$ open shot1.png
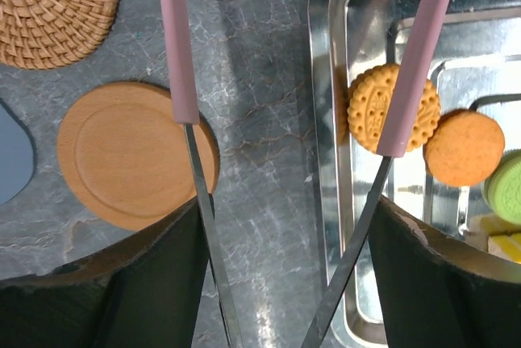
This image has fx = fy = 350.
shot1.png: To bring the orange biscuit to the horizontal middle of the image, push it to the left.
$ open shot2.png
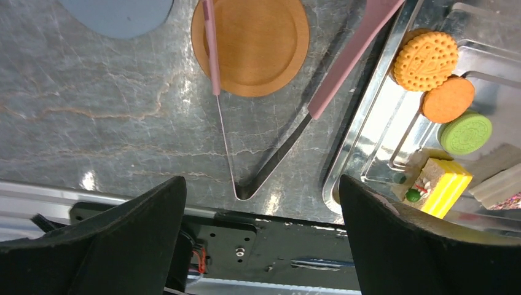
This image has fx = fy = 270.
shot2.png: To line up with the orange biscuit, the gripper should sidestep right.
